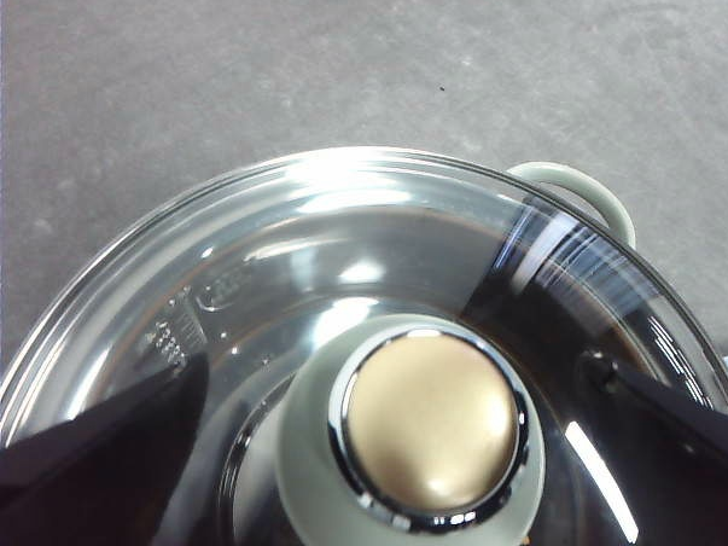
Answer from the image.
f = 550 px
Question: Sideways and up-down adjustment to point the claw at the knob @ (413, 422)? Tell me briefly.
Answer: Go 4 millimeters to the right and 6 millimeters down.

